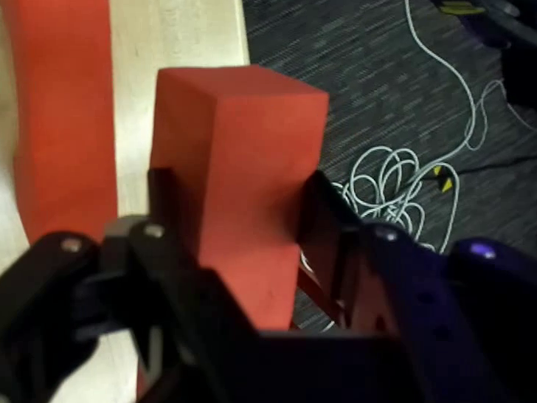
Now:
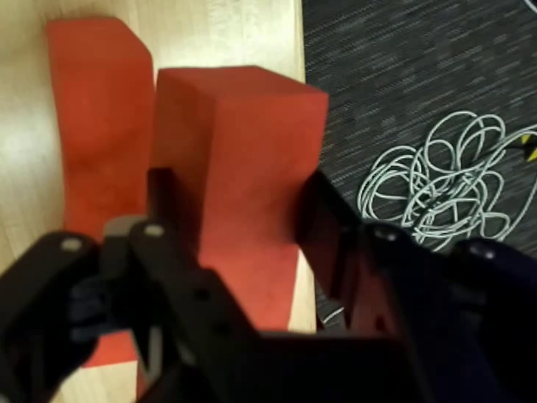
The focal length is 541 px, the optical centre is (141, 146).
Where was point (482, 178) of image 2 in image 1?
[405, 210]
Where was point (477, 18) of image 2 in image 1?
[380, 60]
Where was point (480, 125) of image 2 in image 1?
[396, 159]
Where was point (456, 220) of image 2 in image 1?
hidden
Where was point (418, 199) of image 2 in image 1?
hidden
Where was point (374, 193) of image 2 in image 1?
hidden
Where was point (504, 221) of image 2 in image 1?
hidden
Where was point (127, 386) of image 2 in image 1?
hidden
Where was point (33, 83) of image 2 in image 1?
out of view
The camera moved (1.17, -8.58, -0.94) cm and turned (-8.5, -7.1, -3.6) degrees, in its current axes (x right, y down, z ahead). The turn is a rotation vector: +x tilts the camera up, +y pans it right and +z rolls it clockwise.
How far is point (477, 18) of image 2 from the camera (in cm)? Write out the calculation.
In image 1: (380, 60)
Lens distortion: small
With the camera's turn undone = (380, 60) rotated by (8.5, 7.1, 3.6) degrees = (484, -15)
Shift in y = -15 - 18 = -33 px
Pixels from centre = -15 - 146 = -161 px
Depth = (focal length * move down - pixels from centre * move ahead) / shift = (541 * (-8.58) - (-161) * (-0.94)) / (-33) = (-4641.78 - 151.34) / (-33) = -4793.12 / (-33) = 145.2 cm
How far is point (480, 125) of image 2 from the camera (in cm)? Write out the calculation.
In image 1: (396, 159)
Lens distortion: small
With the camera's turn undone = (396, 159) rotated by (8.5, 7.1, 3.6) degrees = (486, 96)
Shift in y = 96 - 125 = -29 px
Pixels from centre = 96 - 146 = -50 px
Depth = (focal length * move down - pixels from centre * move ahead) / shift = (541 * (-8.58) - (-50) * (-0.94)) / (-29) = (-4641.78 - 47) / (-29) = -4688.78 / (-29) = 161.7 cm
